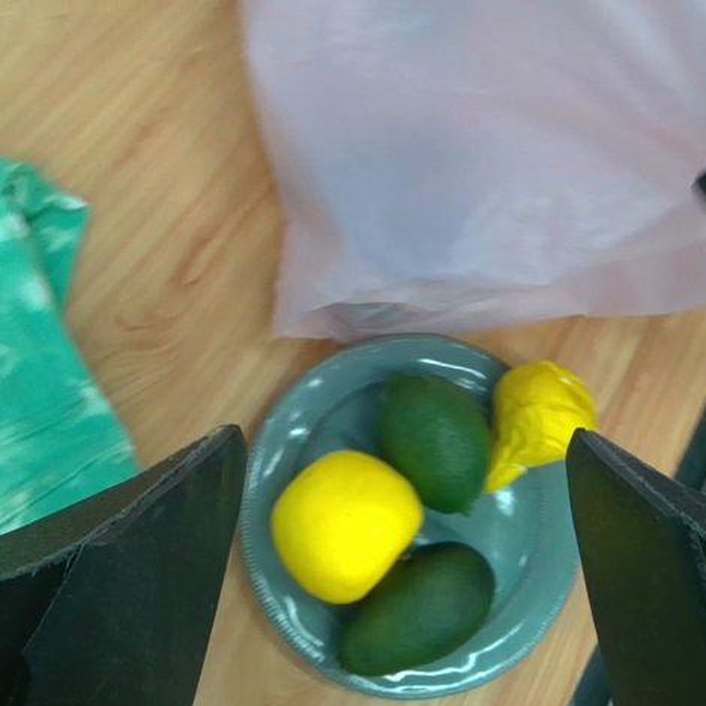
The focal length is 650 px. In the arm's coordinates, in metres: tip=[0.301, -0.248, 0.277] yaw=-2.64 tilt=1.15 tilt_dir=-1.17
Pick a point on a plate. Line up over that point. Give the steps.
Plate: pixel (277, 436)
Going straight down, the gripper lands at: (318, 497)
Offset right in the image ≈ -0.021 m
Offset up in the image ≈ 0.039 m
Image right, in the arm's axes = (cos(yaw), sin(yaw)) = (cos(-2.64), sin(-2.64)) = (-0.877, -0.481)
Image up, in the arm's axes = (-sin(yaw), cos(yaw)) = (0.481, -0.877)
Move = offset right × image right + offset up × image up = -0.021 × (-0.877, -0.481) + 0.039 × (0.481, -0.877) = (0.037, -0.024) m
New position = tip + move = (0.301, -0.248) + (0.037, -0.024) = (0.338, -0.272) m
Distance to move = √(0.037² + (-0.024)²) = 0.044 m
Already lined up (within 0.02 m)? 0.044 ≥ 0.02, so no
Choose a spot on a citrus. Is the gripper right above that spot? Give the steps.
Citrus: pixel (346, 523)
Going straight down, the gripper lands at: (318, 497)
Offset right in the image ≈ 0.015 m
Offset up in the image ≈ -0.013 m
Image right, in the arm's axes = (cos(yaw), sin(yaw)) = (cos(-2.64), sin(-2.64)) = (-0.877, -0.481)
Image up, in the arm's axes = (-sin(yaw), cos(yaw)) = (0.481, -0.877)
Move = offset right × image right + offset up × image up = 0.015 × (-0.877, -0.481) + (-0.013) × (0.481, -0.877) = (-0.019, 0.004) m
New position = tip + move = (0.301, -0.248) + (-0.019, 0.004) = (0.282, -0.244) m
Distance to move = √((-0.019)² + 0.004²) = 0.019 m
Lined up (within 0.02 m)? 0.019 < 0.02, so yes
